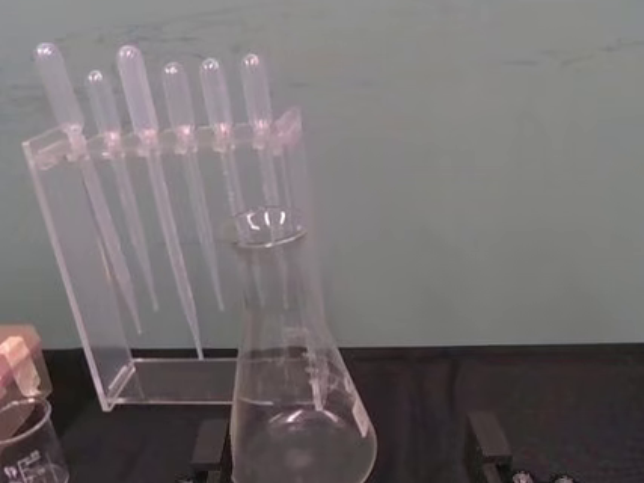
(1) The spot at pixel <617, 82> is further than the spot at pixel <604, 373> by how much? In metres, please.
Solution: 0.19 m
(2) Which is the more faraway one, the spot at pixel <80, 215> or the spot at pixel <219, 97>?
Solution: the spot at pixel <80, 215>
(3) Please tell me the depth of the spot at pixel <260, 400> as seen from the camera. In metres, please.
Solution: 0.31 m
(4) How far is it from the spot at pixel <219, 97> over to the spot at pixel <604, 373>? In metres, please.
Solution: 0.30 m
